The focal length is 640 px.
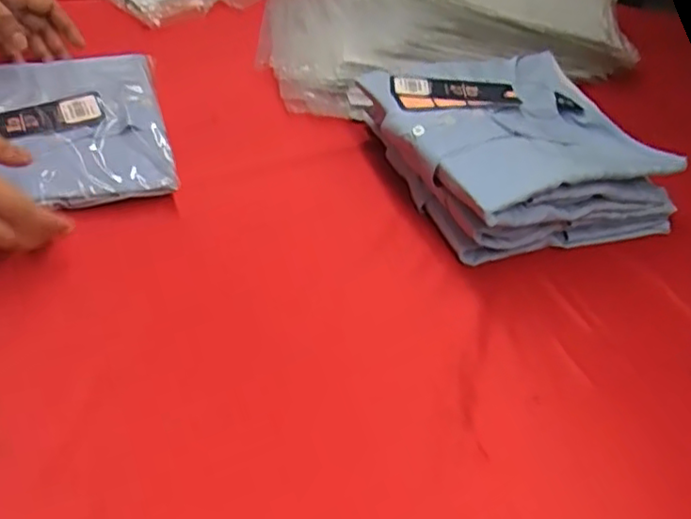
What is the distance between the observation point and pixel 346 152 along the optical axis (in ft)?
2.20

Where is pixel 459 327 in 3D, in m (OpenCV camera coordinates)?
(0.092, 0.054, 0.522)

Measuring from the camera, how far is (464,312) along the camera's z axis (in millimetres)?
539

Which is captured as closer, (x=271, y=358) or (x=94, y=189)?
(x=271, y=358)

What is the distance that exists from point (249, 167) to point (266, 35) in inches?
8.69

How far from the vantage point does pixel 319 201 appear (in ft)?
1.99

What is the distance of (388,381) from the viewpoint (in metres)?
0.48

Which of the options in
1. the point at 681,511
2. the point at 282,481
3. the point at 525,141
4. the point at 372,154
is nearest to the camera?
the point at 282,481

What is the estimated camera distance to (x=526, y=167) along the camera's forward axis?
1.811ft

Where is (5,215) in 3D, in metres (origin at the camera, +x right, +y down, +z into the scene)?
(-0.248, -0.032, 0.461)

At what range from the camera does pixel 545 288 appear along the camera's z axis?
0.58 m

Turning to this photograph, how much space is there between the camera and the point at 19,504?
40.2 cm

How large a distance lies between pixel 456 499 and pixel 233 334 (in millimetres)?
207

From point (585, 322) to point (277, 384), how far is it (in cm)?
27.4

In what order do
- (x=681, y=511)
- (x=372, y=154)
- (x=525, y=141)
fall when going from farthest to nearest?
(x=372, y=154) > (x=525, y=141) > (x=681, y=511)

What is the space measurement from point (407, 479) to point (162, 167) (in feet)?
1.10

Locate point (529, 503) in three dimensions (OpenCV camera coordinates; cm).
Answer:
(12.8, 16.9, 45.3)

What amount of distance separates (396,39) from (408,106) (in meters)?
0.25

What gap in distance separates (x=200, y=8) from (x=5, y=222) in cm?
48.3

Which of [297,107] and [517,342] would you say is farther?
[297,107]

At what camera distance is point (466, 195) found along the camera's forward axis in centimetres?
53.3

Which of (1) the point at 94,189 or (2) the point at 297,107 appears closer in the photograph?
(1) the point at 94,189

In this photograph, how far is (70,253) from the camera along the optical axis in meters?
0.54
